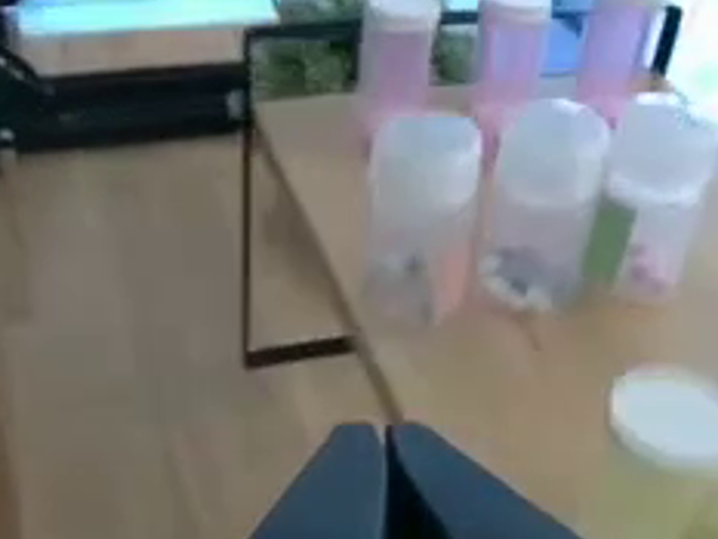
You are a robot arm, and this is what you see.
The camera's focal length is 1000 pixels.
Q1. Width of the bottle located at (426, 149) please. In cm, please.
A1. 3.1

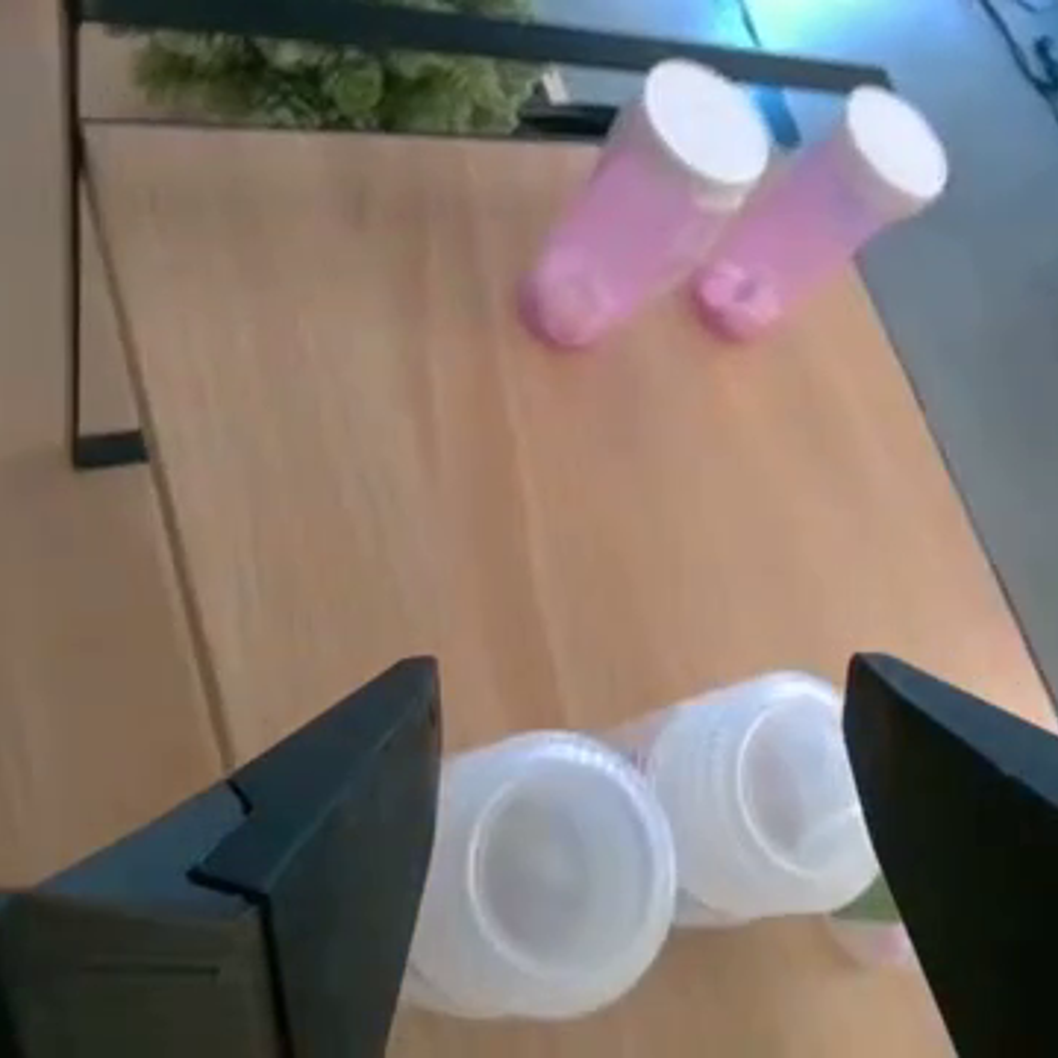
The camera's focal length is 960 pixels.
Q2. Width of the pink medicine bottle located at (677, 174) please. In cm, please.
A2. 2.6

